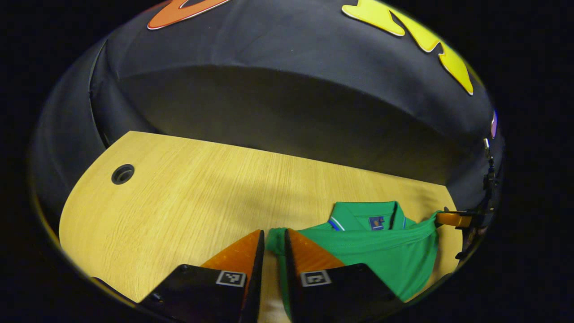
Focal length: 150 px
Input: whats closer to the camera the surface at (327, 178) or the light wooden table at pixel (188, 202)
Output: light wooden table at pixel (188, 202)
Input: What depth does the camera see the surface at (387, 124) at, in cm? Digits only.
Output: 17.9
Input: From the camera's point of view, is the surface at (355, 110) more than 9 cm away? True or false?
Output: True.
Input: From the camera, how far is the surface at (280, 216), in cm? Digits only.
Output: 17.1
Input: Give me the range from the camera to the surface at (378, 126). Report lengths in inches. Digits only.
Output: 7.3
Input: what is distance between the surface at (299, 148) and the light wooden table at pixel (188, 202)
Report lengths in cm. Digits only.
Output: 19.5
